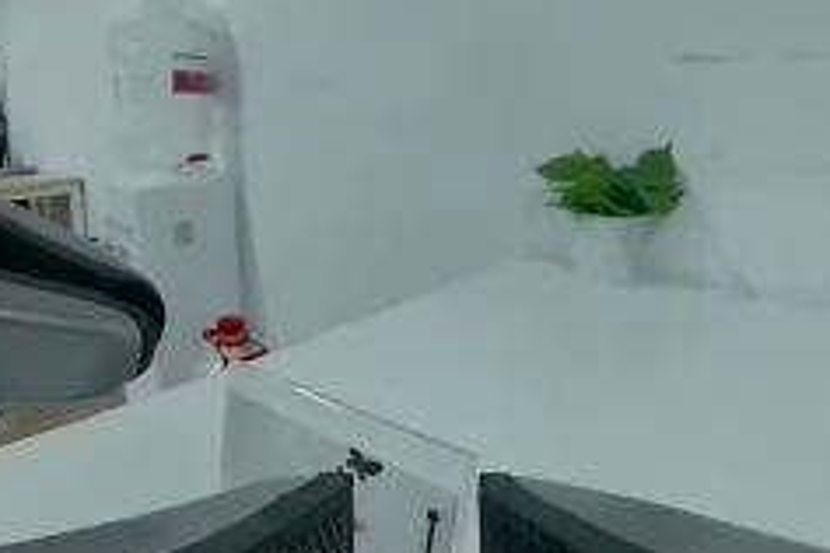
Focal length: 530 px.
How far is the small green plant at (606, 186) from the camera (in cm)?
69.3
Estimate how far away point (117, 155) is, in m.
1.270
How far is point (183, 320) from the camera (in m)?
1.247
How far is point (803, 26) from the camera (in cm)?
54.3
